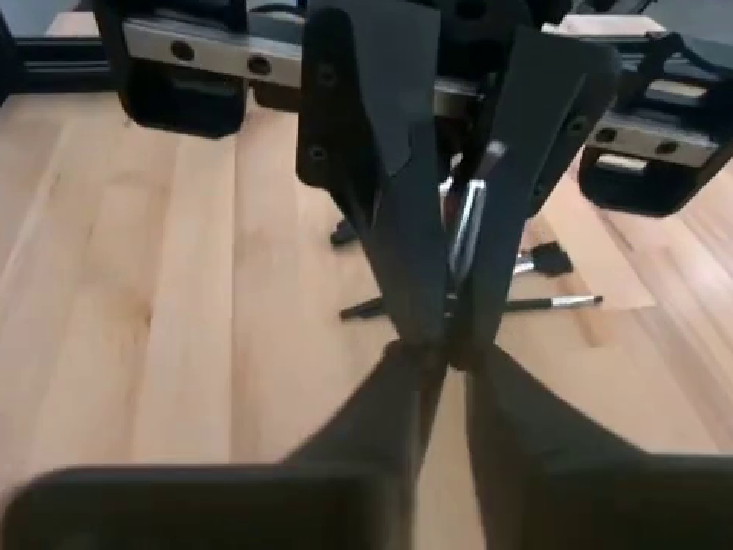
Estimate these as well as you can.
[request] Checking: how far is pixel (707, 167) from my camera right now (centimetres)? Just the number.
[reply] 14.6
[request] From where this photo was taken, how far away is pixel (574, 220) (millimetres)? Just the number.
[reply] 371
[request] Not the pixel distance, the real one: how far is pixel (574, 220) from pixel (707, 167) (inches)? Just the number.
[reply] 9.1
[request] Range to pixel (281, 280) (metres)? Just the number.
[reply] 0.319
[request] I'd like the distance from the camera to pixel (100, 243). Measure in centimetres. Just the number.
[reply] 33.4
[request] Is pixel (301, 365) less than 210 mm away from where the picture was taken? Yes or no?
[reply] No
